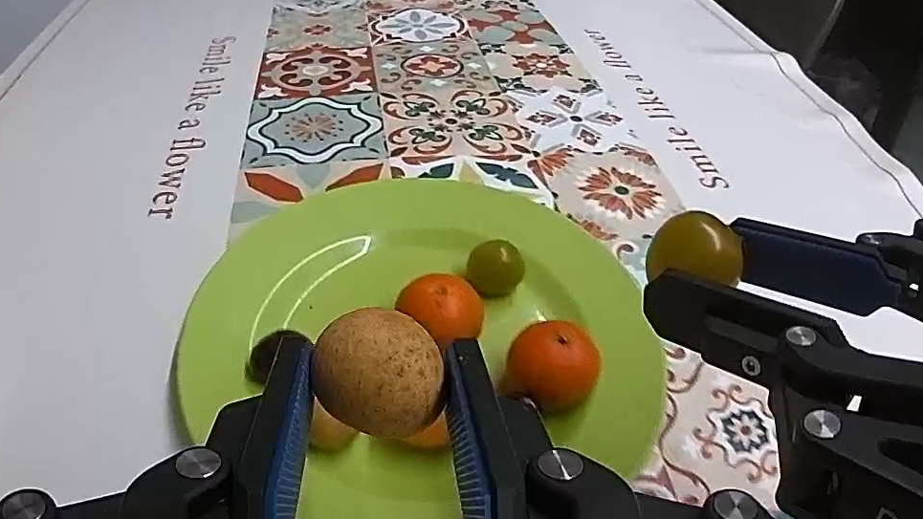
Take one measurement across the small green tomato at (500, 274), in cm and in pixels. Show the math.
True size ≈ 2.9 cm
Opposite edges: (477, 246), (515, 291)
Size in pixels = √((515 - 477)² + (291 - 246)²) = 59 px
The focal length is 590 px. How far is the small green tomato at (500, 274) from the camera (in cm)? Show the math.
Depth = focal length · true size / size in pixels = 590 · 2.9 / 59 = 29.0 cm
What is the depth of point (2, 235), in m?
0.331
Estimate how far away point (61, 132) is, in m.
0.427
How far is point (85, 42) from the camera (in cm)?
57.1
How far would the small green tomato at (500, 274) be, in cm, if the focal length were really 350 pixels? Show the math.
Depth = focal length · true size / size in pixels = 350 · 2.9 / 59 = 17.2 cm
